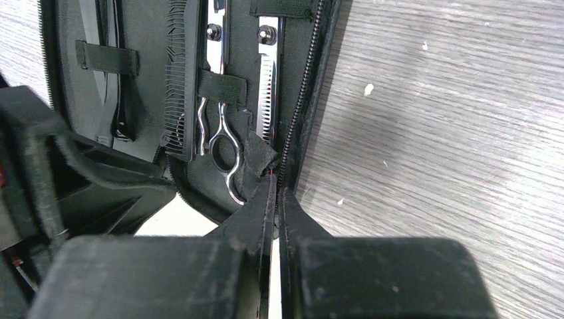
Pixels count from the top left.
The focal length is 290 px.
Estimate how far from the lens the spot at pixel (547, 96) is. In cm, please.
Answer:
10.8
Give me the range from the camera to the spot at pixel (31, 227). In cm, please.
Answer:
10.1
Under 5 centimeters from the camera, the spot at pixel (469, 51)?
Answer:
Nope
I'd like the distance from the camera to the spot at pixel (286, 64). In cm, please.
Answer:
14.8
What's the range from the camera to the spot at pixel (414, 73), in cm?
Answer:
12.7
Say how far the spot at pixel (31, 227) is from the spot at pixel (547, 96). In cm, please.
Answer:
19.6
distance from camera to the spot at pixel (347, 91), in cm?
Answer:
14.3
